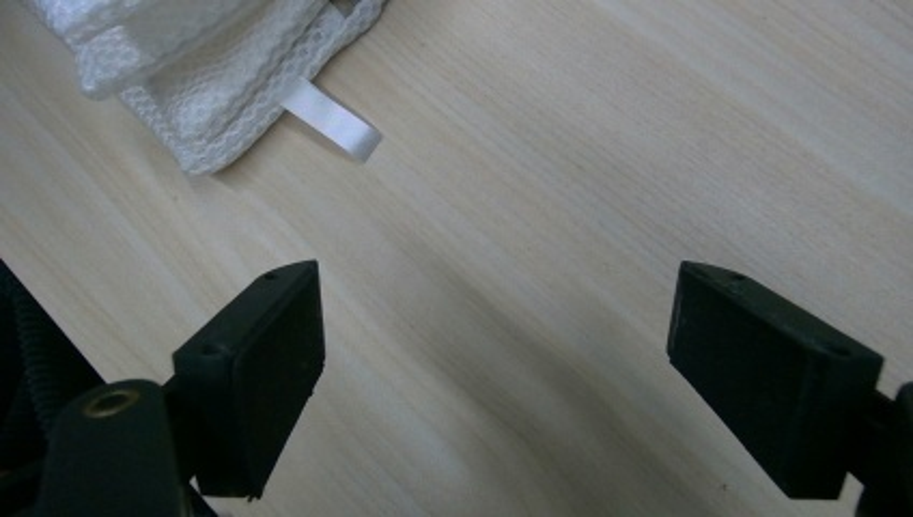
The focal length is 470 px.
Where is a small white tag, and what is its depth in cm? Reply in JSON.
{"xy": [313, 106], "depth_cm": 17.2}
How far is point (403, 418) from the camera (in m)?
0.16
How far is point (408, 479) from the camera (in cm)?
15.8
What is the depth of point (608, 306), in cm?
15.1
